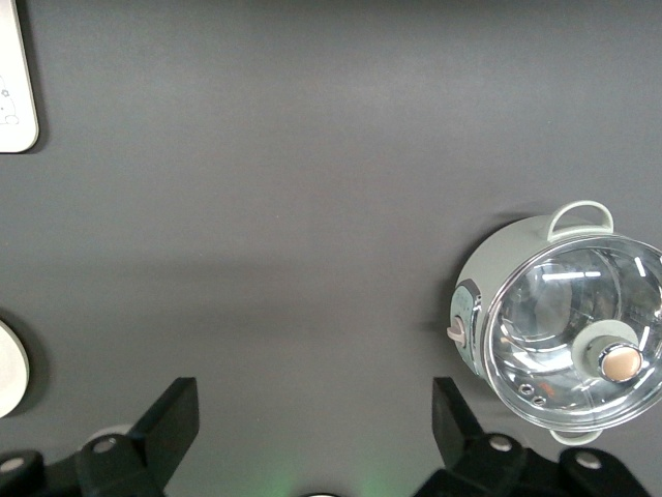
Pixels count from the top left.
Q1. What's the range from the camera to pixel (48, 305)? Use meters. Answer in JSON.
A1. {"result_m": 0.592}

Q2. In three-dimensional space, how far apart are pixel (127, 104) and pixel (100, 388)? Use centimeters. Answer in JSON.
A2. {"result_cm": 43.4}

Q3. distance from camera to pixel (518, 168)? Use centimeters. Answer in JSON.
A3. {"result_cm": 53.4}

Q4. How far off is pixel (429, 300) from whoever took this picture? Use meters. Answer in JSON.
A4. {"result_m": 0.582}

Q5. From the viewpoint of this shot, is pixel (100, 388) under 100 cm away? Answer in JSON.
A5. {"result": true}

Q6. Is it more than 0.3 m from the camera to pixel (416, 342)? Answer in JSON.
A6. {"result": true}

